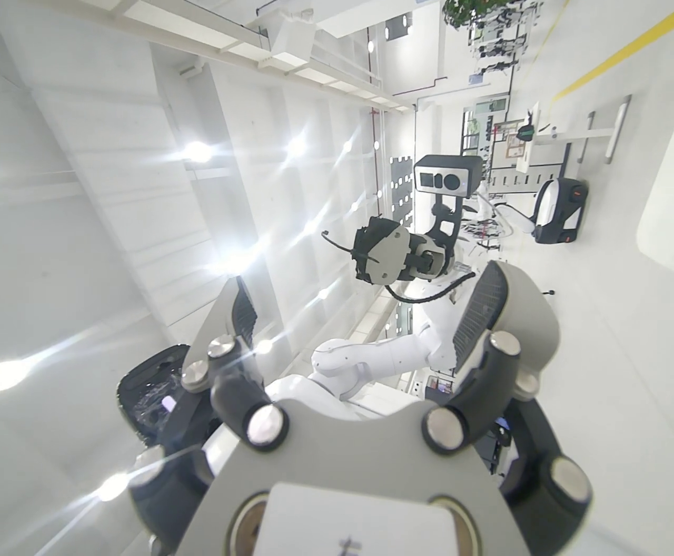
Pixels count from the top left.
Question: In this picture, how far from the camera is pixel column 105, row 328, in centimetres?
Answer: Roughly 280.8cm.

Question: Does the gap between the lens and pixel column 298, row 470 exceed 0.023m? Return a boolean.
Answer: True

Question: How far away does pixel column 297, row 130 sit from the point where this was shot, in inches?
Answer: Estimated at 177.0in.

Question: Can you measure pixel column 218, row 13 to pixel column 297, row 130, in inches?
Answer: My estimate is 80.5in.

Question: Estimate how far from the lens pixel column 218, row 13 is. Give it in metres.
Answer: 2.480m from the camera.

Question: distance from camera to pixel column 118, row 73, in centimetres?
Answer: The camera is 224.1cm from pixel column 118, row 73.

